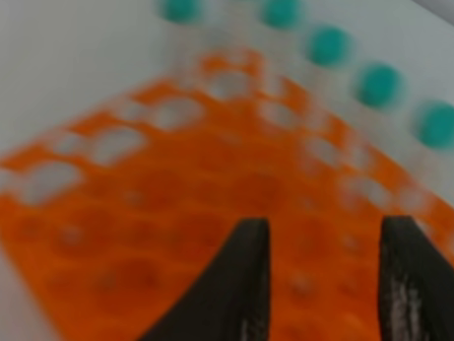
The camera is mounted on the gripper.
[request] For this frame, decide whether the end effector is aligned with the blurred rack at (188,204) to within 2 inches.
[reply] no
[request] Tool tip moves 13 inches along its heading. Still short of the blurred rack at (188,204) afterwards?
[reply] no
